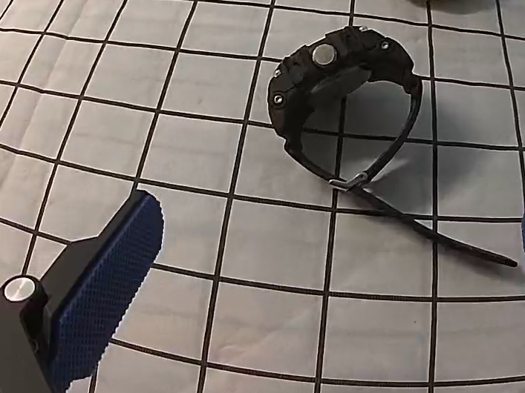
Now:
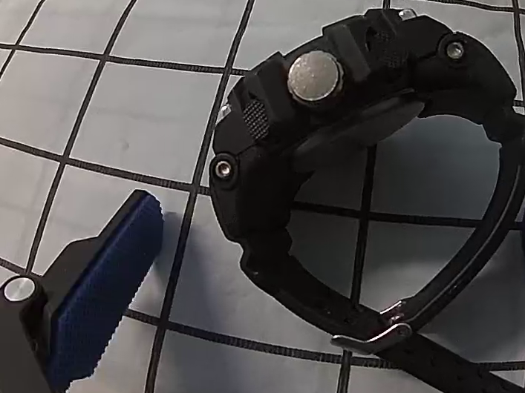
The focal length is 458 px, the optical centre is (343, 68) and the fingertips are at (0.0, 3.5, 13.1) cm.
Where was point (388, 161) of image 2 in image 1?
[352, 106]
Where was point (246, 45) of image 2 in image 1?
[269, 43]
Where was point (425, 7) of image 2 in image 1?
[373, 23]
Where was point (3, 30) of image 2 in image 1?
[90, 29]
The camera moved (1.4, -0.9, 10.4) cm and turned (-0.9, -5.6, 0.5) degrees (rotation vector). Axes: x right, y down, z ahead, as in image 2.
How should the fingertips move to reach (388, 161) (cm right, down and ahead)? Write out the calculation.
In image 1: (352, 106)
Lens distortion: small
Without the rotation = (352, 106) rotated by (0.9, 5.6, -0.5) degrees = (397, 99)
Parallax in y = 99 - 161 = -62 px
Pixels from centre = 99 - 68 = 31 px
Depth = (focal length × move down - pixels from centre × move ahead) / parallax = (458 × (-0.9) - 31 × 10.4) / (-62) = (-412.2 - 322.4) / (-62) = -734.6 / (-62) = 11.8 cm
Right of the camera = (x - centre x) × depth / focal length = (388 - 343) × 11.8 / 458 = 1.2 cm
Down from the camera = (y - centre y) × depth / focal length = (161 - 68) × 11.8 / 458 = 2.4 cm
Offset = (right, down, depth) - fingertips = (1.2, 2.4, 11.8) - (0.0, 3.5, 13.1) = (1.2, -1.1, -1.3) cm
If I closed now, would that point be between the fingertips? maybe
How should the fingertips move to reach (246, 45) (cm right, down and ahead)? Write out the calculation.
In image 1: (269, 43)
Lens distortion: small
Without the rotation = (269, 43) rotated by (0.9, 5.6, -0.5) degrees = (314, 37)
Parallax in x = 314 - 246 = 68 px
Pixels from centre = 314 - 343 = -29 px
Depth = (focal length × move right - pixels from centre × move ahead) / parallax = (458 × 1.4 - (-29) × 10.4) / 68 = (641.2 - (-301.6)) / 68 = 942.8 / 68 = 13.9 cm
Right of the camera = (x - centre x) × depth / focal length = (246 - 343) × 13.9 / 458 = -2.9 cm
Down from the camera = (y - centre y) × depth / focal length = (45 - 68) × 13.9 / 458 = -0.7 cm
Offset = (right, down, depth) - fingertips = (-2.9, -0.7, 13.9) - (0.0, 3.5, 13.1) = (-2.9, -4.2, 0.8) cm
If I closed now, would that point be between the fingertips? no
